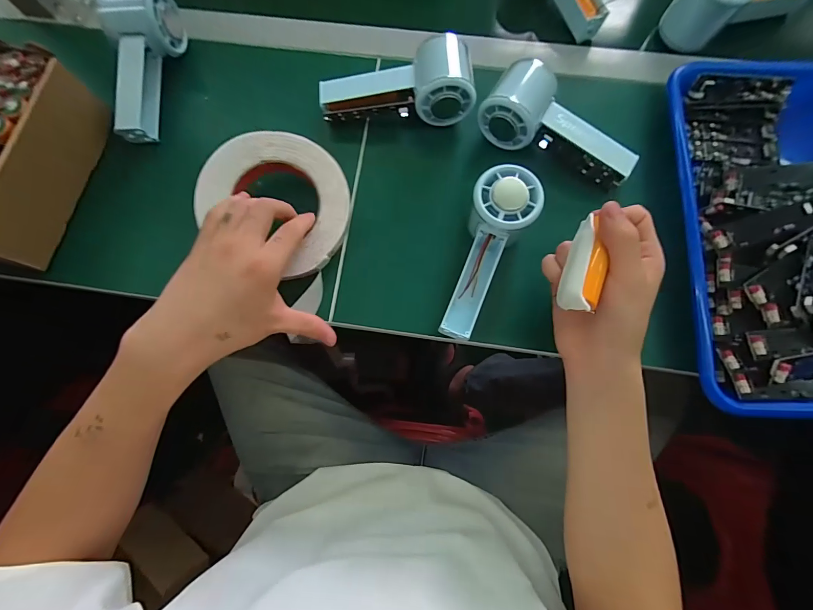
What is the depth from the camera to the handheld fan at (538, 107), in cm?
34.8
